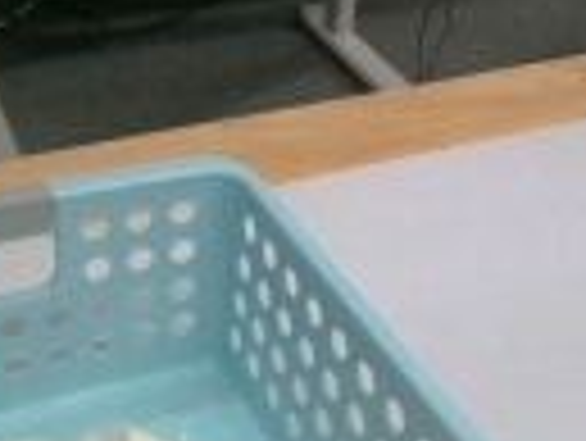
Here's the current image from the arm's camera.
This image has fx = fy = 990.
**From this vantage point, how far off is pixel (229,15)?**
2.14 m

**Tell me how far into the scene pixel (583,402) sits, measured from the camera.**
0.37 m

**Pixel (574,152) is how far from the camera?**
0.52 m

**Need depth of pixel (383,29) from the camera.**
2.12 m

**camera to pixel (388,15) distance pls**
2.18 m

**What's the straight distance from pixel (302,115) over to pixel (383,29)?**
1.60 m

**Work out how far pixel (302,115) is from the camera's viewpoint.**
0.57 m

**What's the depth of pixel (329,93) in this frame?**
1.90 m

